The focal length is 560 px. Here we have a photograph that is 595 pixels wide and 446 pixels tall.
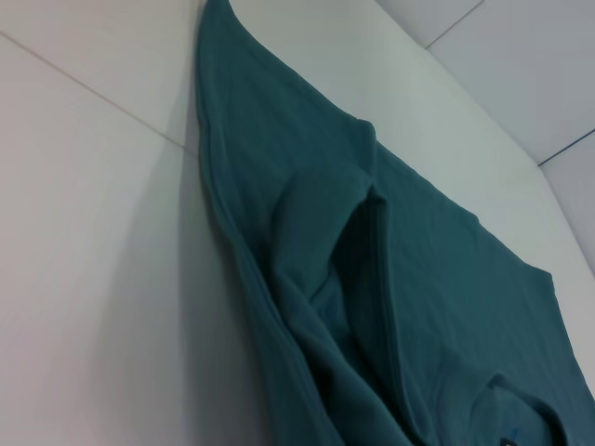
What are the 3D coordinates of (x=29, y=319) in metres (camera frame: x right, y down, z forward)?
(-0.093, 0.033, 0.203)

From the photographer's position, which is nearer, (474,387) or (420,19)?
(474,387)

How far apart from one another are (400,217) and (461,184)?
0.754 feet

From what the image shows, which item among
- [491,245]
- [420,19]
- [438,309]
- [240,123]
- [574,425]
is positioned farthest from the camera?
[420,19]

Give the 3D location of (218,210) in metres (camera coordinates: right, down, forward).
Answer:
(-0.040, -0.009, 0.312)

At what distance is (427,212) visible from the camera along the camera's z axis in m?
0.54

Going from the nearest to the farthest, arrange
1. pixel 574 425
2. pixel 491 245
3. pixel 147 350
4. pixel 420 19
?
pixel 147 350 → pixel 574 425 → pixel 491 245 → pixel 420 19

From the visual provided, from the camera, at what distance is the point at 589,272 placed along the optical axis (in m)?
0.94

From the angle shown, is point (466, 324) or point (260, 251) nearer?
point (260, 251)

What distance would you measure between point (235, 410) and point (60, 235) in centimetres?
10.5

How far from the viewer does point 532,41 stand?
0.92 meters

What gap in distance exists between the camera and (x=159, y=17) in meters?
0.38

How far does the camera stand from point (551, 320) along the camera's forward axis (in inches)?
25.08

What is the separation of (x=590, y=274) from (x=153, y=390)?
902mm

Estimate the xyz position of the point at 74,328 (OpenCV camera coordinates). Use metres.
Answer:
(-0.081, 0.038, 0.214)

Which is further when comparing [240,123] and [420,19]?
[420,19]

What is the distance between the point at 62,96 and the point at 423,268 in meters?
0.31

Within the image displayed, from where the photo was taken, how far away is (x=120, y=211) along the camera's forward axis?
26.2 centimetres

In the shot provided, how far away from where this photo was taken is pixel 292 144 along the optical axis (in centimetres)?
41.7

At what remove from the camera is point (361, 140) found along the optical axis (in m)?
0.52

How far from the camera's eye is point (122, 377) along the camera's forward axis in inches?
8.57

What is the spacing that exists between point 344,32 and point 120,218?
0.49 meters

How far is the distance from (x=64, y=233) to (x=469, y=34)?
2.728ft
